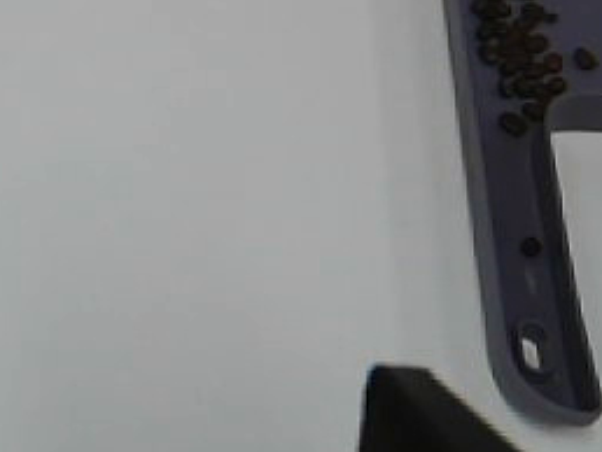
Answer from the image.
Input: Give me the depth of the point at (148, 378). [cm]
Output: 41.0
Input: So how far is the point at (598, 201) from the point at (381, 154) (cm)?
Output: 8.5
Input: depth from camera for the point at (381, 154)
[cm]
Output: 48.4
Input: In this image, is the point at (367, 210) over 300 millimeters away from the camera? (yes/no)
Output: Yes
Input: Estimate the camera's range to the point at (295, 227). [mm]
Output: 458
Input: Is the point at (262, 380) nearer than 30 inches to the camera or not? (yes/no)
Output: Yes
